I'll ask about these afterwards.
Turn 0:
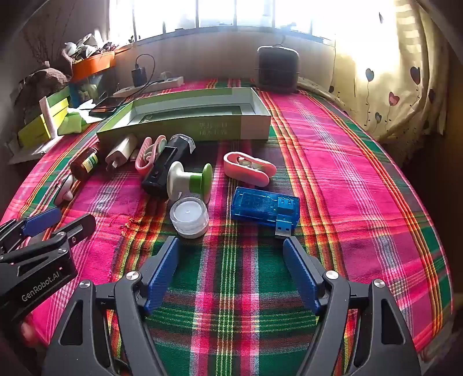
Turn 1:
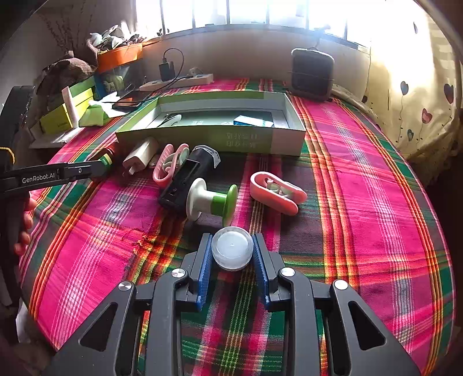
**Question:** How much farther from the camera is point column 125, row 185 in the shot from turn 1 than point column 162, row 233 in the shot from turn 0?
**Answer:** 4.6 centimetres

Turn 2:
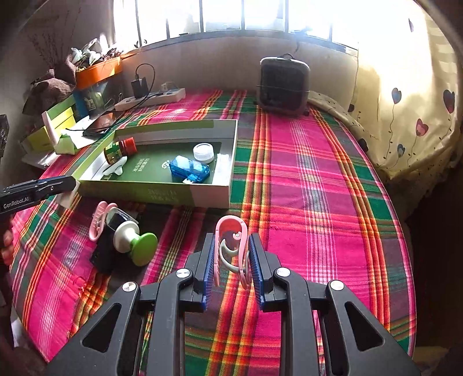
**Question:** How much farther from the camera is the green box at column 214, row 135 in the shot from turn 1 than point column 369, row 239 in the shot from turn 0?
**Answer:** 7.2 centimetres

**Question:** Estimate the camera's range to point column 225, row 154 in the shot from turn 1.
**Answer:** 20.4 centimetres

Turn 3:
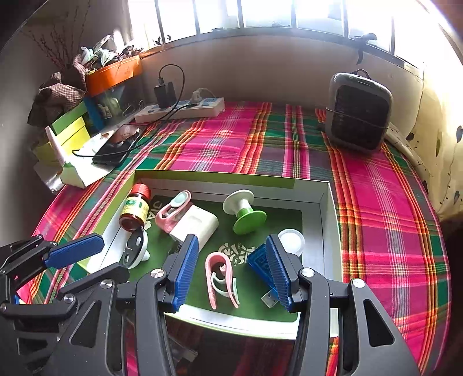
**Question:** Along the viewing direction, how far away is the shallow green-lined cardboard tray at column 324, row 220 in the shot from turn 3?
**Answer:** 16.6 centimetres

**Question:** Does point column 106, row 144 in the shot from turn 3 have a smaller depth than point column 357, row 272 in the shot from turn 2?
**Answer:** no

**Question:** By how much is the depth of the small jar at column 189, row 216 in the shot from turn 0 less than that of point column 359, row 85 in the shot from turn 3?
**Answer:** 6.0 centimetres

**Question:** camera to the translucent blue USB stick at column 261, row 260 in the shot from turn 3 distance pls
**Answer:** 14.1 centimetres

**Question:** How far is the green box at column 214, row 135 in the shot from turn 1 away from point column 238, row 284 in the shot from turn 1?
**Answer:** 15.2 centimetres

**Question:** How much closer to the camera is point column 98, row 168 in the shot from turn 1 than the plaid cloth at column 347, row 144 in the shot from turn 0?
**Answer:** 6.6 centimetres

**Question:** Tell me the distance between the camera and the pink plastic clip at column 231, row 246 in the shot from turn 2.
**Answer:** 12.0 centimetres

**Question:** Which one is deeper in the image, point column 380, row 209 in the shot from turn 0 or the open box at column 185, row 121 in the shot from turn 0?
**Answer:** the open box at column 185, row 121 in the shot from turn 0

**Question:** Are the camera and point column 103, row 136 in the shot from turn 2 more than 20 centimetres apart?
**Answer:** yes

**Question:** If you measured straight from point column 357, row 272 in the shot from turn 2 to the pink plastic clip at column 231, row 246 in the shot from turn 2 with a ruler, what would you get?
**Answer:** 13.1 centimetres

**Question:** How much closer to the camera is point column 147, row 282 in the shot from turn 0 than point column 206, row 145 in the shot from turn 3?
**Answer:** 22.1 centimetres

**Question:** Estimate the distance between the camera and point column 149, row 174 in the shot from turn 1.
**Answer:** 18.7 centimetres

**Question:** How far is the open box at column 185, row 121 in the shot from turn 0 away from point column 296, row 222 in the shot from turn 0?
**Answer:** 16.5 centimetres

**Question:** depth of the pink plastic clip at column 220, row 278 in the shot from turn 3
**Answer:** 13.6 centimetres

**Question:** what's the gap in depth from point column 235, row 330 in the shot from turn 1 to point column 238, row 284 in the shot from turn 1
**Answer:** 2.1 centimetres

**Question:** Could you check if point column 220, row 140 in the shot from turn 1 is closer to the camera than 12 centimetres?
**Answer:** no

